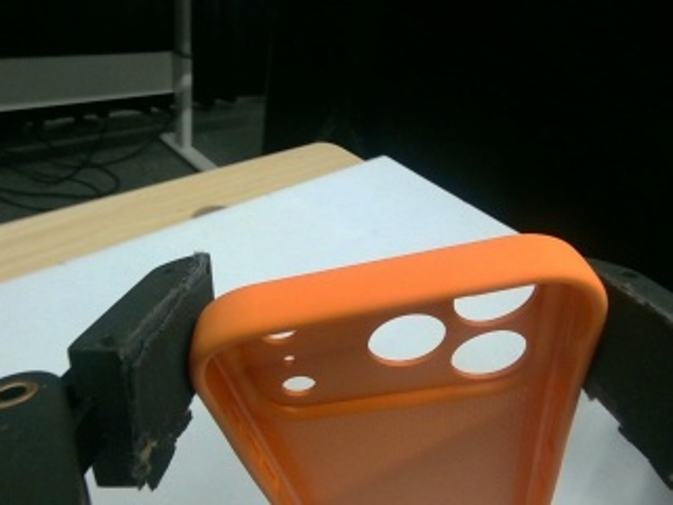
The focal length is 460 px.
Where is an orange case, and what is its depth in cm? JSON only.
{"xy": [409, 430], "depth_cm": 10.1}
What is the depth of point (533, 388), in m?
0.093
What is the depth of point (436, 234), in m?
0.470
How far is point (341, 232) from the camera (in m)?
0.440
